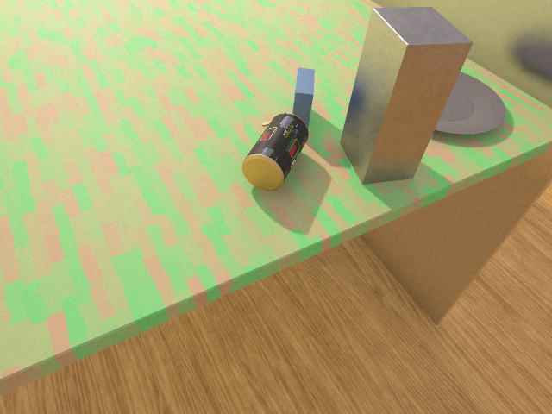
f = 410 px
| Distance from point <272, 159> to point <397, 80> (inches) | 7.5 |
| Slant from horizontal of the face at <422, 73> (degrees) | 90 |
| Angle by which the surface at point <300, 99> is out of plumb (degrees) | 0 |
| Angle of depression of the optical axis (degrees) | 47 |
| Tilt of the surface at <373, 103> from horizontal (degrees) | 90 |
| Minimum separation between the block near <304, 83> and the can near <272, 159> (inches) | 1.6 |
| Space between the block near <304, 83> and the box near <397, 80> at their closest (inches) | 2.4 |
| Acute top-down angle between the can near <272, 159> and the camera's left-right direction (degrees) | 69 |
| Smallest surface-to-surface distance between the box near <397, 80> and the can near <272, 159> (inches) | 2.6 |
